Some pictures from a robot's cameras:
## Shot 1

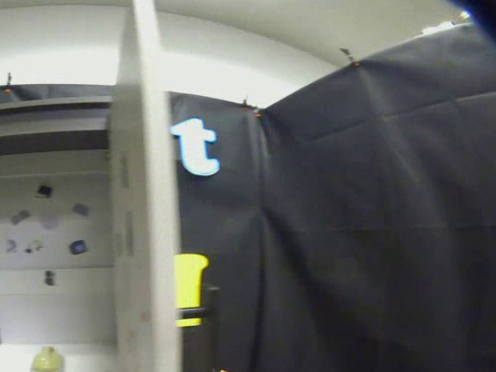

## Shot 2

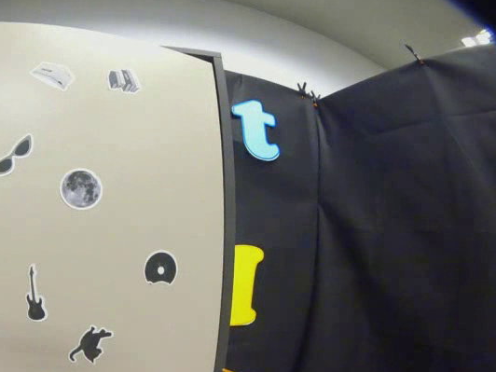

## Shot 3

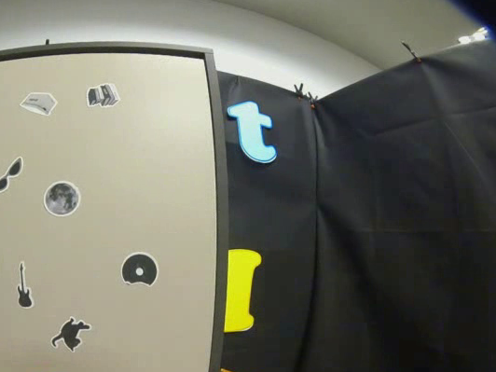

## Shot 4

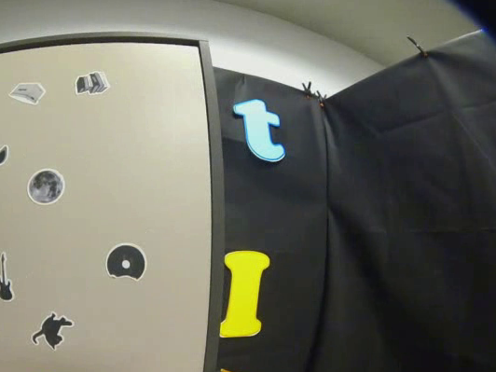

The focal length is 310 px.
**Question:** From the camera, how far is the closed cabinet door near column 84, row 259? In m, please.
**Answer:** 0.284 meters

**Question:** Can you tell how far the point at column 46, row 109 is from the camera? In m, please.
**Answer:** 0.313 meters

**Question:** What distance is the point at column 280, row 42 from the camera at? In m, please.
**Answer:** 1.366 meters

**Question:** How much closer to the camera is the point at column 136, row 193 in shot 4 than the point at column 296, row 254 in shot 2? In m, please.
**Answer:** 0.770 meters

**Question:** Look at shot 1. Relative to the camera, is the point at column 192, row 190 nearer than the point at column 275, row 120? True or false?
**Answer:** true

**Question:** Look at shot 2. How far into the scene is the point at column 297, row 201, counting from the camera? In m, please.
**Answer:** 1.148 meters

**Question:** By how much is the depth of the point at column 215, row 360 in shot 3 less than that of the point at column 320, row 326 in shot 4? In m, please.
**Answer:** 0.651 meters

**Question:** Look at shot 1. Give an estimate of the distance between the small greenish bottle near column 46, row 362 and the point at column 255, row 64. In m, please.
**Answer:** 1.704 meters

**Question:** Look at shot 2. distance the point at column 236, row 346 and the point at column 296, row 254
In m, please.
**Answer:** 0.432 meters

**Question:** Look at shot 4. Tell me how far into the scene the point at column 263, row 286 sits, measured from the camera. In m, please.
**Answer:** 0.928 meters

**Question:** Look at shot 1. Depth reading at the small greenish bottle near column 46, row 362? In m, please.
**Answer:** 0.399 meters

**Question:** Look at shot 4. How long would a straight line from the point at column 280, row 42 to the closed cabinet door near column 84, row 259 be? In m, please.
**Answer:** 1.465 meters

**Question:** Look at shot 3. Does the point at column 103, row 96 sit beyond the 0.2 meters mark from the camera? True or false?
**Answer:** true

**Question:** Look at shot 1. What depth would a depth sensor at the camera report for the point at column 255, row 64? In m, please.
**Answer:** 1.568 meters

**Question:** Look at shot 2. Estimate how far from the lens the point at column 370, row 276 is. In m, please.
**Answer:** 0.949 meters

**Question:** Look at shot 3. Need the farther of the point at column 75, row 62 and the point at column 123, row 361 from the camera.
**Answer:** the point at column 75, row 62

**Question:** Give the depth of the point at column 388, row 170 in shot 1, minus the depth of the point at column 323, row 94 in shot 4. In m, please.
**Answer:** -0.499 meters

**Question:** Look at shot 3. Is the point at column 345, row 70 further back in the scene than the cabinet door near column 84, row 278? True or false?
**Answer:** true

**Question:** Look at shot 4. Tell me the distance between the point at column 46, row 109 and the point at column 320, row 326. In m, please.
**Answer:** 1.082 meters

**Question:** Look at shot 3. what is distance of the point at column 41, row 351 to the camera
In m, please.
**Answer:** 0.244 meters

